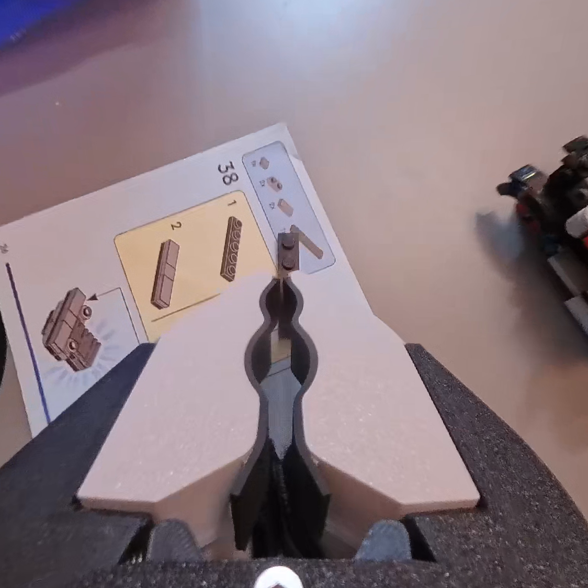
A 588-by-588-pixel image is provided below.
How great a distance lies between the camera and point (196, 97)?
0.586 ft

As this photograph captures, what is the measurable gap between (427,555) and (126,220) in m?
0.149

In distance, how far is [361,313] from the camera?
0.107m

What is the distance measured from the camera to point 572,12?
19.2 cm

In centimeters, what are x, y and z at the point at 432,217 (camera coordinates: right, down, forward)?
(5.4, -3.0, 16.6)

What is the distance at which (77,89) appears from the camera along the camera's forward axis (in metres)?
0.178

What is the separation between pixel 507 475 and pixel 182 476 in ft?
0.172

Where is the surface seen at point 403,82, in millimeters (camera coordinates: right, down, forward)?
(46, -89, 182)

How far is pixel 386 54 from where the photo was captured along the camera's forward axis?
18.5cm

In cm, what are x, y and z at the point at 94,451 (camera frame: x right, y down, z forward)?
(-3.4, 2.7, 7.0)

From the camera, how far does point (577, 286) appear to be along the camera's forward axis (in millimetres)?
150

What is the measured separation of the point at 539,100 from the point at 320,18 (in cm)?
10.1

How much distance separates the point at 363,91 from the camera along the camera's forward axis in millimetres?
181

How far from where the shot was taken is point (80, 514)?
2.39 inches

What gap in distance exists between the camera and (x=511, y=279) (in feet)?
0.527
